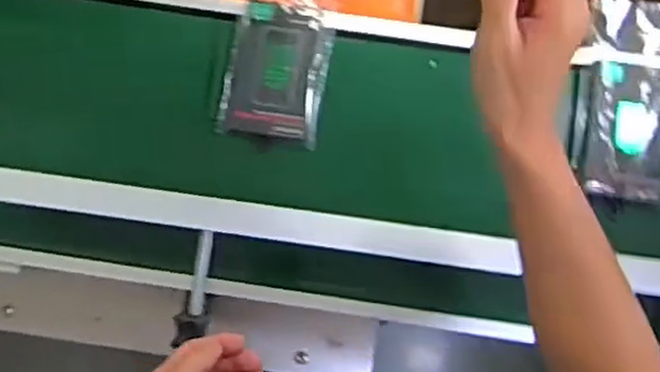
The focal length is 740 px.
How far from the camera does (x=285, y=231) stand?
0.707 metres

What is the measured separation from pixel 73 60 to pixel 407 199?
0.403 metres

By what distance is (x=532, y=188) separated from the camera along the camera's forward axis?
484 mm

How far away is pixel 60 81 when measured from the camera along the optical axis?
31.23 inches

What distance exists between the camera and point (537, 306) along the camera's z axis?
0.517m

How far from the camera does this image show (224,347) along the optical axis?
55.4 centimetres

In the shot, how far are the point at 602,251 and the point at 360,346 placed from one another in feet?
1.185

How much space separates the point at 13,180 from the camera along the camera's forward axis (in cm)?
65.2

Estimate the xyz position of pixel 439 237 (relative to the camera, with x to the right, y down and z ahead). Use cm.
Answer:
(10.0, 4.7, 69.7)

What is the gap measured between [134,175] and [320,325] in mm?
271

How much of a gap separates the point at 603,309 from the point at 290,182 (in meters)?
0.434

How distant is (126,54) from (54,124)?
113mm

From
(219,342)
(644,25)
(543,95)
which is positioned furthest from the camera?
(644,25)

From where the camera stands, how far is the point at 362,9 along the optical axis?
2.679 ft

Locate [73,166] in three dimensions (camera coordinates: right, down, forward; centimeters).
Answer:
(-28.9, -2.3, 80.6)

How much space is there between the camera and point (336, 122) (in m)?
0.837

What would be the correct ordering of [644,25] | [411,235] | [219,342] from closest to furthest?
[219,342] < [411,235] < [644,25]

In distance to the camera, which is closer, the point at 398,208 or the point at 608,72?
the point at 608,72

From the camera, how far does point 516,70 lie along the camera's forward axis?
0.442 metres

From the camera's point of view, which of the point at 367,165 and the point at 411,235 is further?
the point at 367,165

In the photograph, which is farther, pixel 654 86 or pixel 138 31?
pixel 138 31

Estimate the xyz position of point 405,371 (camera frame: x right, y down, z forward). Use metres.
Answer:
(0.207, 0.515, 2.071)

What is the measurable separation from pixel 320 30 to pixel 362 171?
0.187 m
